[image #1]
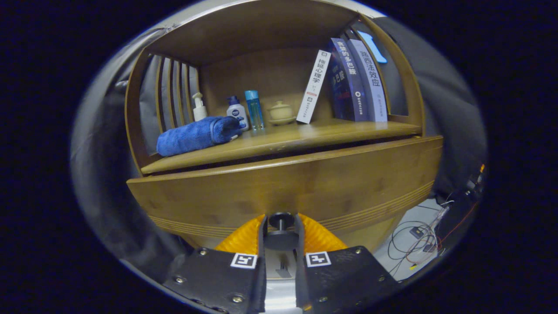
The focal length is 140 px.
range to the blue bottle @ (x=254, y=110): 15 in
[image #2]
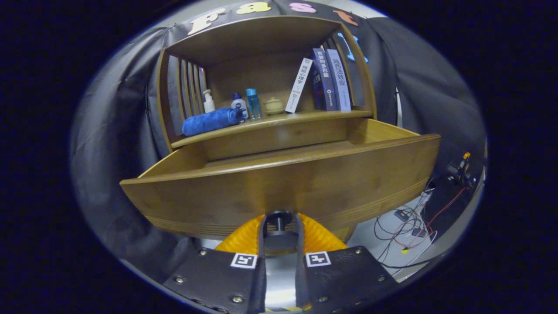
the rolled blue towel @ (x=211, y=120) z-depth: 13 in
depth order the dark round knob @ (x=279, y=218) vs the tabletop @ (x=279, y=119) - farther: The tabletop
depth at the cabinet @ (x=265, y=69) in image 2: 20 in
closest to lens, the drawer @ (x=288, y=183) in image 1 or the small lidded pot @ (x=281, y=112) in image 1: The drawer
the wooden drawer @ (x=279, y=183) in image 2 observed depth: 5 in
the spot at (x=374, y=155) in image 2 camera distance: 5 in
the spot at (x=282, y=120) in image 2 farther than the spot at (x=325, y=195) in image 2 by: 6 in
